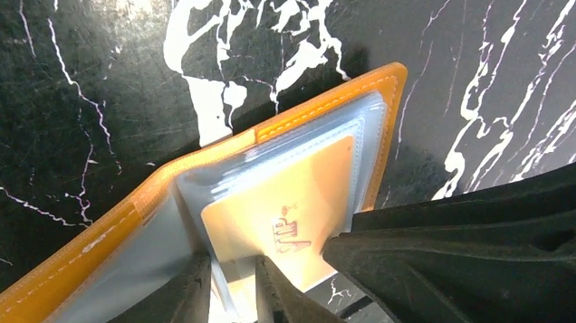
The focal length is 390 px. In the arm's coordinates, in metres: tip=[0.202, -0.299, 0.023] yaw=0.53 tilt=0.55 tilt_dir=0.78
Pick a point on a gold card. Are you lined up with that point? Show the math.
Gold card: at (276, 220)
Where the gripper would land: (230, 261)
Gap right in the image ≈ 0.017 m
Gap up in the image ≈ 0.015 m
Image right, in the arm's axes = (cos(yaw), sin(yaw)) = (cos(0.53), sin(0.53)) = (0.863, 0.506)
Image up, in the arm's axes = (-sin(yaw), cos(yaw)) = (-0.506, 0.863)
Move = gap right · image right + gap up · image up = 0.017 · (0.863, 0.506) + 0.015 · (-0.506, 0.863) = (0.007, 0.022) m
Target = tip + move = (0.202, -0.299) + (0.007, 0.022) = (0.209, -0.277) m
Distance to move = √(0.007² + 0.022²) = 0.023 m
Lined up (within 0.02 m)? 0.023 ≥ 0.02, so no
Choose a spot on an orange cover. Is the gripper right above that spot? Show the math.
Orange cover: at (26, 303)
Where the gripper would land: (230, 261)
Gap right in the image ≈ -0.067 m
Gap up in the image ≈ 0.016 m (as if seen from straight overhead; perspective puts the point's pixel below the landing spot)
Image right, in the arm's axes = (cos(yaw), sin(yaw)) = (cos(0.53), sin(0.53)) = (0.863, 0.506)
Image up, in the arm's axes = (-sin(yaw), cos(yaw)) = (-0.506, 0.863)
Move = gap right · image right + gap up · image up = -0.067 · (0.863, 0.506) + 0.016 · (-0.506, 0.863) = (-0.066, -0.020) m
Target = tip + move = (0.202, -0.299) + (-0.066, -0.020) = (0.136, -0.319) m
Distance to move = √((-0.066)² + (-0.020)²) = 0.069 m
Lined up (within 0.02 m)? 0.069 ≥ 0.02, so no
